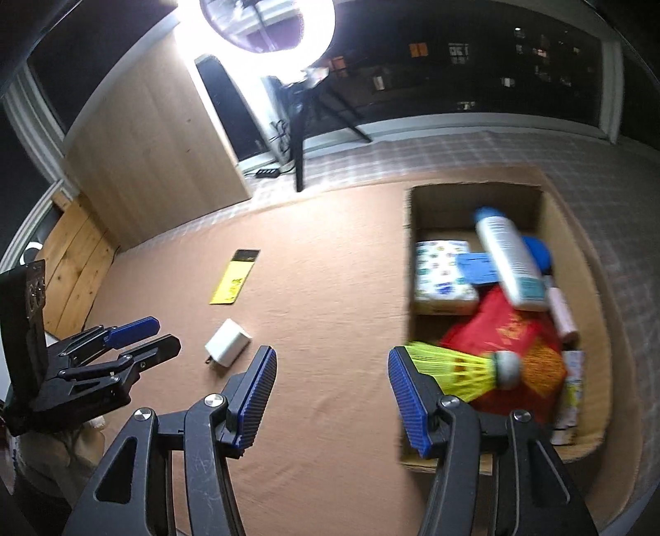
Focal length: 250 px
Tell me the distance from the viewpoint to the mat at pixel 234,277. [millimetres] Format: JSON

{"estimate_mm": 354}

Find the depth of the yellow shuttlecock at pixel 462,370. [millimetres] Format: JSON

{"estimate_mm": 136}

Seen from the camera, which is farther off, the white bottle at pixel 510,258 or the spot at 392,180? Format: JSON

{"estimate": "spot at 392,180"}

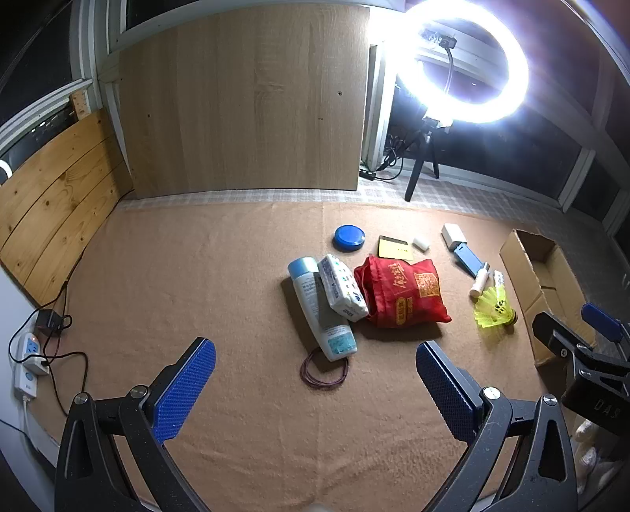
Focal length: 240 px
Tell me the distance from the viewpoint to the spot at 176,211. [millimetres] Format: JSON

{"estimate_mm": 480}

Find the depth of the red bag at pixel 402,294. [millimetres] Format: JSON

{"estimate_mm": 304}

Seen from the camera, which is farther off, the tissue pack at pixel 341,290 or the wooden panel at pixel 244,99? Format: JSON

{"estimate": "wooden panel"}

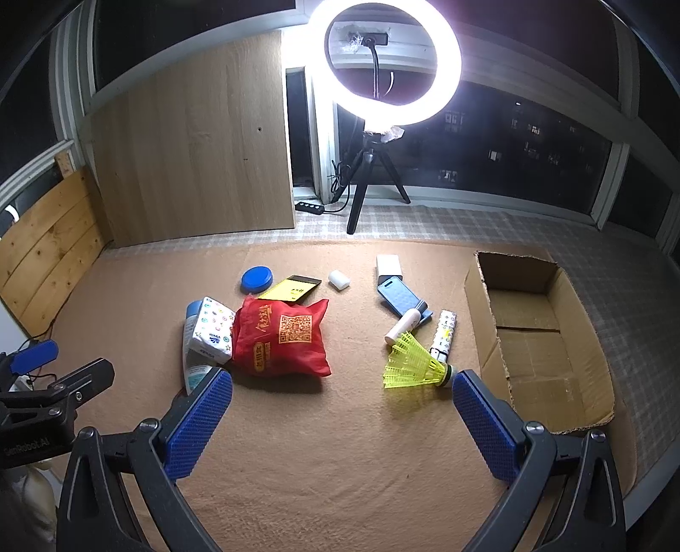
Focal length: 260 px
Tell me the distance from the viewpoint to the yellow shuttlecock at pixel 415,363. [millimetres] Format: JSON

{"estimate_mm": 261}

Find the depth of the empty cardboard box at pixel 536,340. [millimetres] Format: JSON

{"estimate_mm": 290}

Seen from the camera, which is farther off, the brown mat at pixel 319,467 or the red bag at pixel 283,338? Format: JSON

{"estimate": "red bag"}

